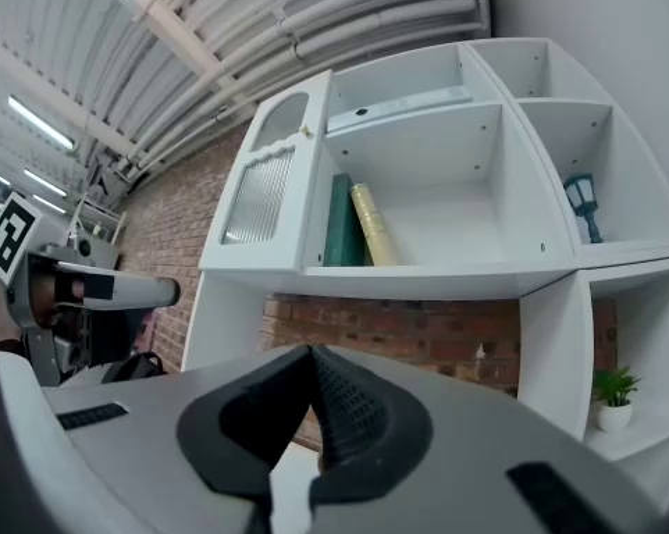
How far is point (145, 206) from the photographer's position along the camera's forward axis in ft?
6.051

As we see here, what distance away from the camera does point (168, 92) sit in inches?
51.00

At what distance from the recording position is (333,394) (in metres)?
0.096

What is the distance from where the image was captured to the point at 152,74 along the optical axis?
41.61 inches

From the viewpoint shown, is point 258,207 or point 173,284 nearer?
point 173,284

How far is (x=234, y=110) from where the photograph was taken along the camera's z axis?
1.223 m

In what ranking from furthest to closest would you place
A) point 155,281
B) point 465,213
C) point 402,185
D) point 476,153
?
point 402,185
point 465,213
point 476,153
point 155,281

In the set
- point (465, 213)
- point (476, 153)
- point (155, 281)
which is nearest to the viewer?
point (155, 281)

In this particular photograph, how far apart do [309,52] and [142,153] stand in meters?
2.358

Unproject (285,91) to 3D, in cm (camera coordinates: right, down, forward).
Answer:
(-16.1, -62.0, 57.5)

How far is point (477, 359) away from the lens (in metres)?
0.474

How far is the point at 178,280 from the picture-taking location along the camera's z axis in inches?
42.46

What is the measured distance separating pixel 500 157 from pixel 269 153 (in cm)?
56.1

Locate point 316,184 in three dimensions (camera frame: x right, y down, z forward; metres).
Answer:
(-0.036, -0.173, 0.415)

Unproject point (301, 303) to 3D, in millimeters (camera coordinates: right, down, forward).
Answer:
(-112, 128, 714)

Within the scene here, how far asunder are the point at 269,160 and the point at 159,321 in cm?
124.8

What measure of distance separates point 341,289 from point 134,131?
3477mm

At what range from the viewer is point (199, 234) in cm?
111.5

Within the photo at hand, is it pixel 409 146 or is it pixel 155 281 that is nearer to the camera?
pixel 155 281

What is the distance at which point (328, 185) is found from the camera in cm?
46.5

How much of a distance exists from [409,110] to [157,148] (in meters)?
2.547

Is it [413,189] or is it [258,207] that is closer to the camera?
[258,207]

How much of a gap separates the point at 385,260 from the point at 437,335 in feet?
0.965
